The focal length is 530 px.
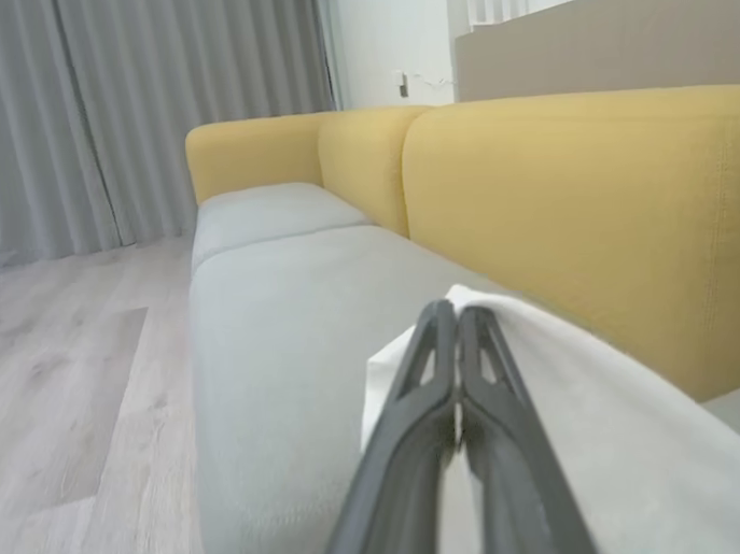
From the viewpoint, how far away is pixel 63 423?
4.796 feet

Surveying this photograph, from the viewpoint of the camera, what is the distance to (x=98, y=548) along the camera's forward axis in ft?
3.284

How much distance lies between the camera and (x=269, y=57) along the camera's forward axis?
347.0 cm

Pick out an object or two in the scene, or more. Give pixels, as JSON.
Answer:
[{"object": "sleeve", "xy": [626, 464]}]

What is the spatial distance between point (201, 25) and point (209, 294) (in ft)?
8.928

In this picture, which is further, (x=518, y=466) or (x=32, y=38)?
(x=32, y=38)

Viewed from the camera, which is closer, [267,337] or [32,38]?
[267,337]

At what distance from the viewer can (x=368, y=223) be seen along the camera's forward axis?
1734 mm

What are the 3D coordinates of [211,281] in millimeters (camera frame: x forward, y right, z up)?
(1278, -356, -9)

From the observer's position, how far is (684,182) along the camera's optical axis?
592 millimetres

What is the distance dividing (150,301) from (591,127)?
6.704ft

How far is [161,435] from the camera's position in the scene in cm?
133.6

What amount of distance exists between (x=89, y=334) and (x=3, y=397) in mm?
427

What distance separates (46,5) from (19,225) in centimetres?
124.7

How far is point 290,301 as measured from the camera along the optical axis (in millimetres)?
988

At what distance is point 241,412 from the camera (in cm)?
69.4

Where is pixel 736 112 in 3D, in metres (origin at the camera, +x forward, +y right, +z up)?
(0.568, 0.439, 0.200)

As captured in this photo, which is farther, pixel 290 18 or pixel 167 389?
pixel 290 18
